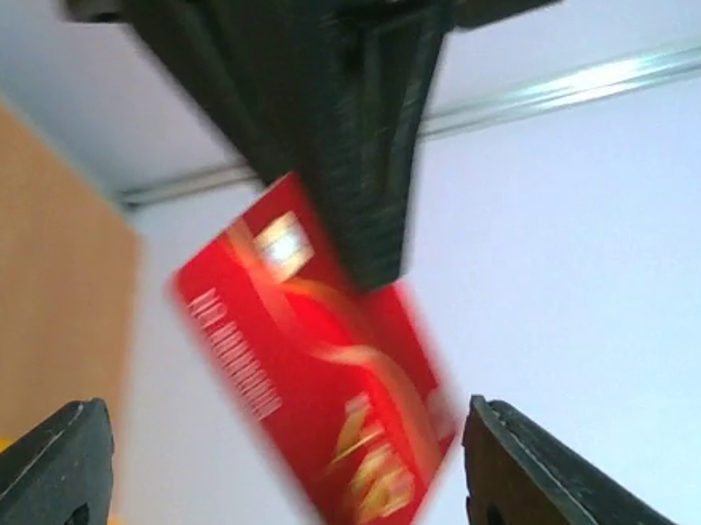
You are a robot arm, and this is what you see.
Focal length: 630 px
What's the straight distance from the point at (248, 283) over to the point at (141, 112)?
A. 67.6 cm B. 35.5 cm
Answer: A
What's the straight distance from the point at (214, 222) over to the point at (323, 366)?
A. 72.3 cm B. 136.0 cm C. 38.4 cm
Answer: A
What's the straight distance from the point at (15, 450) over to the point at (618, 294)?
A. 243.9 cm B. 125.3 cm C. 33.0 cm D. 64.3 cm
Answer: D
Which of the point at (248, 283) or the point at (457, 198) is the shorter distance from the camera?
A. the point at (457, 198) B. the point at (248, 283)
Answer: B
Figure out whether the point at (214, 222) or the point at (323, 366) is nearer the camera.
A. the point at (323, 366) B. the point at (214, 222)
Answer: A
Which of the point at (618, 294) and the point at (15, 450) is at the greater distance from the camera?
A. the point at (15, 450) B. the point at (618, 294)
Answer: B
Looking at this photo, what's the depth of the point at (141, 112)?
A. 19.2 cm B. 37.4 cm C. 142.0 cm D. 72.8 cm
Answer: D
